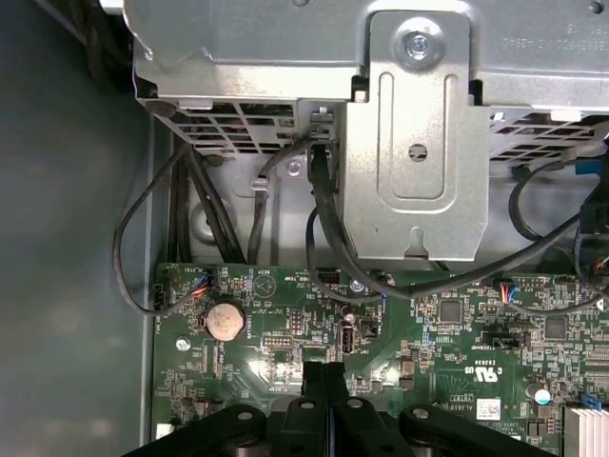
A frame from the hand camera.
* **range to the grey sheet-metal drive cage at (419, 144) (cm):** 12.6
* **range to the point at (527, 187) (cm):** 22.1
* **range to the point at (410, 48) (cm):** 12.6
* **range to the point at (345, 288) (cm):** 20.7
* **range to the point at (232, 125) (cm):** 16.0
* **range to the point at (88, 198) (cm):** 14.5
